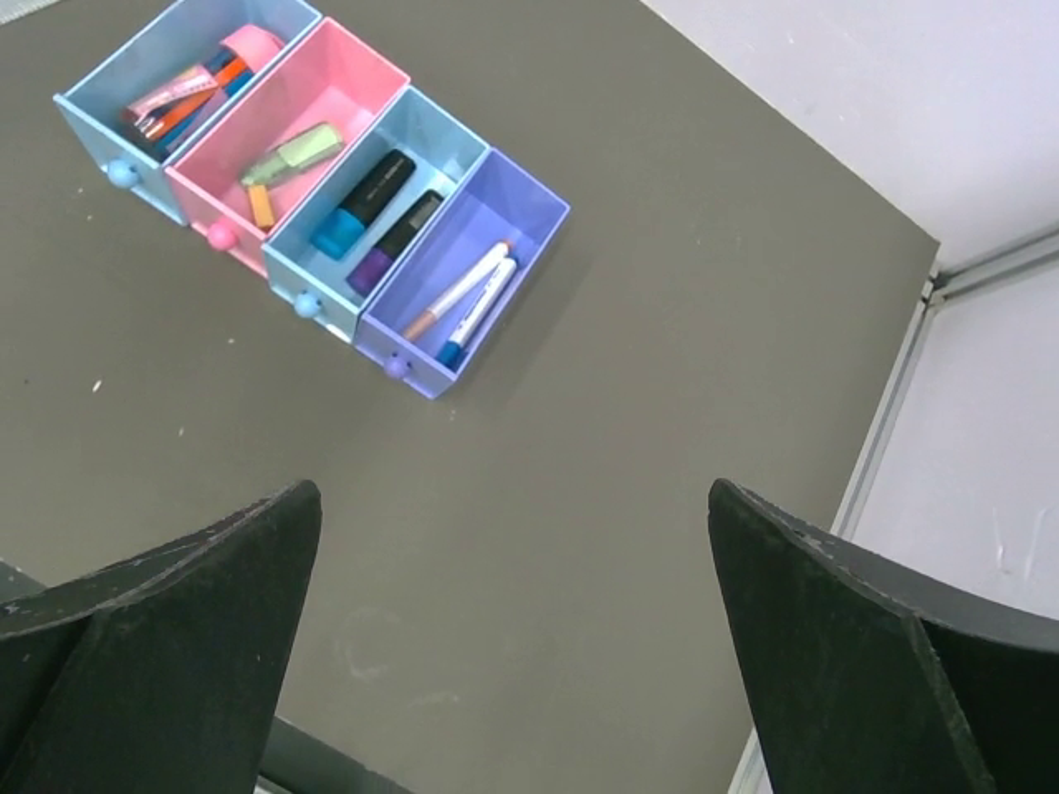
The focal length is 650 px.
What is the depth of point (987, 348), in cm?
63.1
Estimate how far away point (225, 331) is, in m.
0.467
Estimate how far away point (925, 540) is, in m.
0.564
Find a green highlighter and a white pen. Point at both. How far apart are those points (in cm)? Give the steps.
Green highlighter: at (318, 144), depth ≈ 49.8 cm
White pen: at (502, 248), depth ≈ 53.0 cm
Difference across the image ≈ 15.9 cm
Depth difference = 53.0 - 49.8 = 3.2 cm
Distance = √(difference across the image² + depth difference²) = √(15.9² + 3.2²) = 16.2 cm
